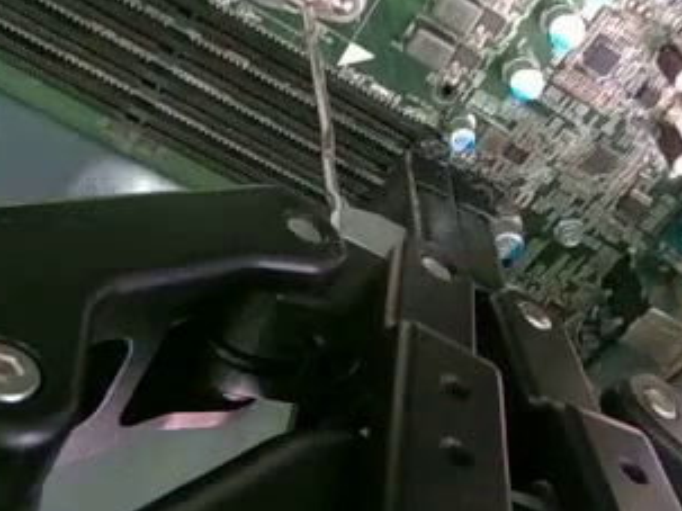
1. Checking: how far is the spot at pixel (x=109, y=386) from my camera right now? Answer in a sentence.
The camera is separated from the spot at pixel (x=109, y=386) by 9.4 centimeters.
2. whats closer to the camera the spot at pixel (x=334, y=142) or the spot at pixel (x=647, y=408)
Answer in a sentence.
In the comparison between the spot at pixel (x=334, y=142) and the spot at pixel (x=647, y=408), the closer to the camera is the spot at pixel (x=647, y=408).
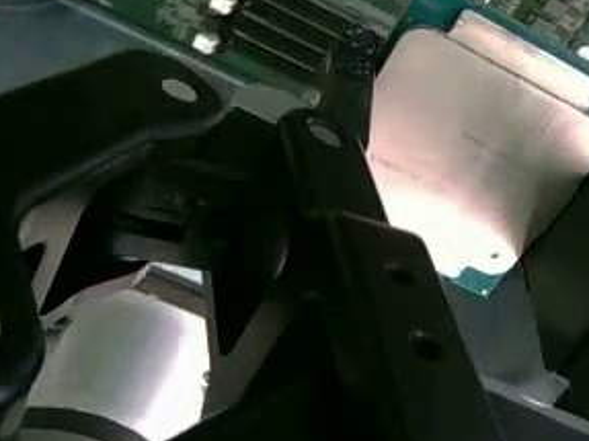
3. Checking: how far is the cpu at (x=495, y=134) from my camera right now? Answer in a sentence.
The camera is separated from the cpu at (x=495, y=134) by 13.9 centimeters.
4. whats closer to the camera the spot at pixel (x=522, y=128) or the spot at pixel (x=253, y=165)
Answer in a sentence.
In the comparison between the spot at pixel (x=522, y=128) and the spot at pixel (x=253, y=165), the closer to the camera is the spot at pixel (x=253, y=165).
